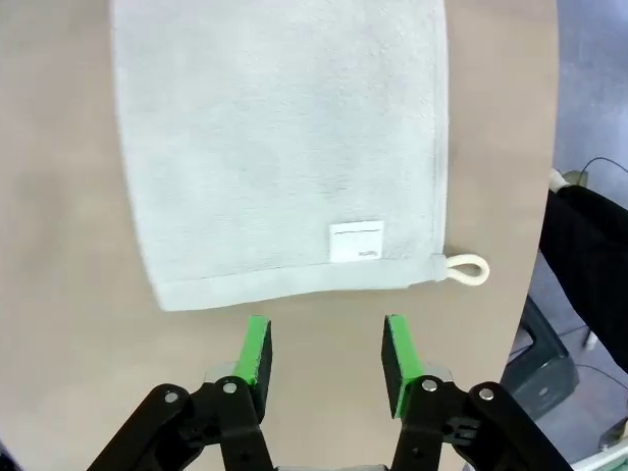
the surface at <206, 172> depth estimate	20.4 centimeters
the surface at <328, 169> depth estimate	20.6 centimeters
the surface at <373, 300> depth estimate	23.9 centimeters
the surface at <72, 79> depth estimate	17.7 centimeters
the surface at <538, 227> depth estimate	22.5 centimeters
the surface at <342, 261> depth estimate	22.7 centimeters
